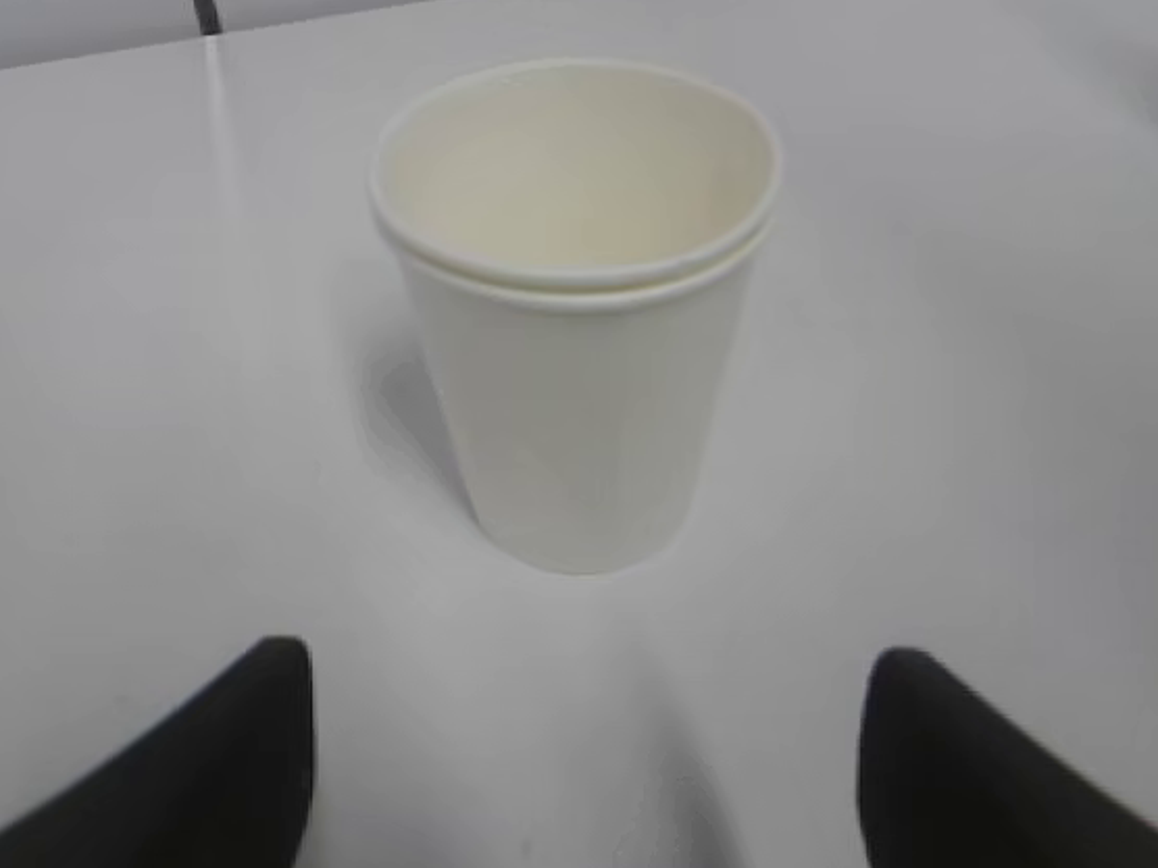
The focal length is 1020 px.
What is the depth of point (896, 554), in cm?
21.8
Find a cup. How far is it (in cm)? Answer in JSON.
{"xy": [571, 207], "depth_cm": 21.8}
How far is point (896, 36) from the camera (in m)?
0.405
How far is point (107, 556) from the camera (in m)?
0.221
